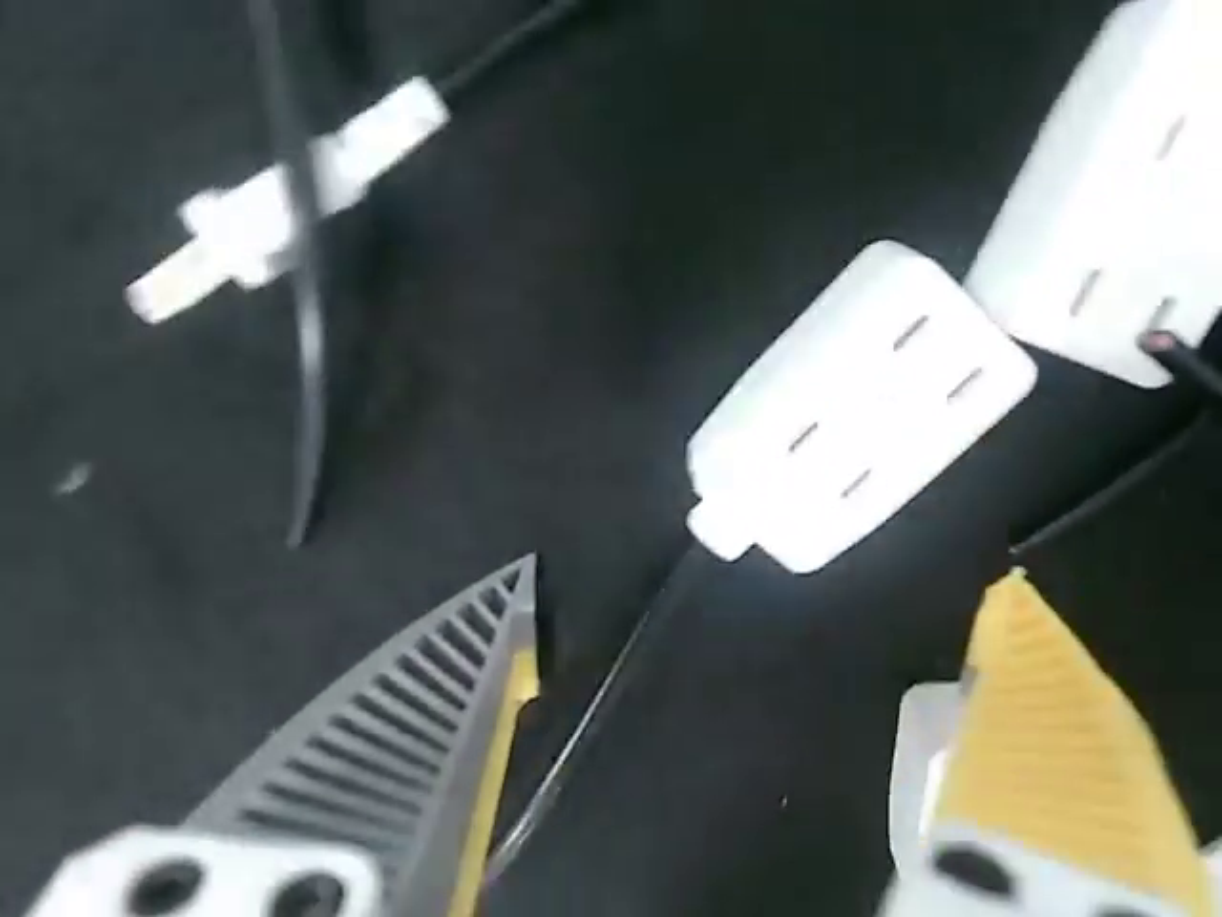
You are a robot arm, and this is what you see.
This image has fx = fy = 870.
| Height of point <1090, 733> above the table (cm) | 7.2 |
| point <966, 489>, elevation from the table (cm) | 0.0 |
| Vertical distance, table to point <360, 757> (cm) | 7.3 |
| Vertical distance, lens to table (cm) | 14.3 |
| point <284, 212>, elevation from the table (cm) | 1.8 |
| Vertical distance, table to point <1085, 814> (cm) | 8.2 |
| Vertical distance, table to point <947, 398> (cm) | 1.6 |
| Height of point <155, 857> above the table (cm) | 9.1 |
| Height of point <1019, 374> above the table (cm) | 1.9 |
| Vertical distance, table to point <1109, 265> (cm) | 2.0 |
